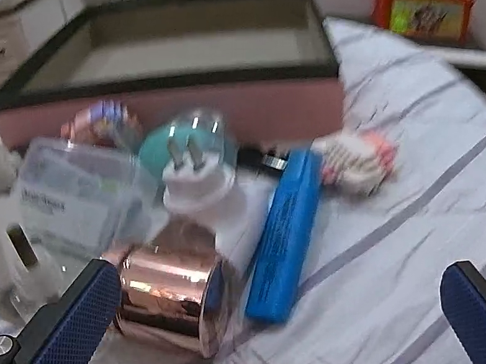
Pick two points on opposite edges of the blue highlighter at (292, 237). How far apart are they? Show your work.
True span ≈ 2.4 cm
Edges: (263, 230), (309, 241)
Span in the image = √((309 − 263)² + (241 − 230)²) = 47 px
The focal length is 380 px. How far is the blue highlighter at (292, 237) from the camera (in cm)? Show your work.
Depth = focal length × true span / span in the image = 380 × 2.4 / 47 = 19.4 cm
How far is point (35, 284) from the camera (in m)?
0.136
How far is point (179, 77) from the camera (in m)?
0.244
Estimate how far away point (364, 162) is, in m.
0.219
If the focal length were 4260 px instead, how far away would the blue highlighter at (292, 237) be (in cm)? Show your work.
Depth = focal length × true span / span in the image = 4260 × 2.4 / 47 = 217.5 cm
